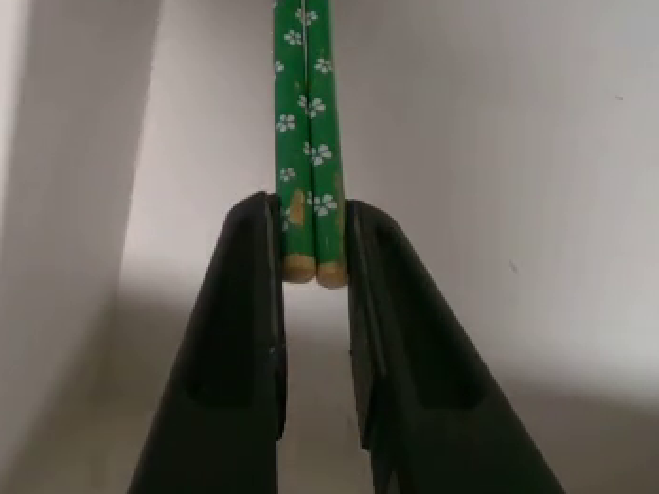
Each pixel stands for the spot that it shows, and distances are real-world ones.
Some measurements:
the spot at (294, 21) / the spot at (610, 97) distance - 23.4 centimetres
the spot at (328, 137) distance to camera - 14.1 centimetres
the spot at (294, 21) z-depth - 15.4 centimetres
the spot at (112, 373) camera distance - 33.0 centimetres
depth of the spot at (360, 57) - 32.1 centimetres
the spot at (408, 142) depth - 32.9 centimetres
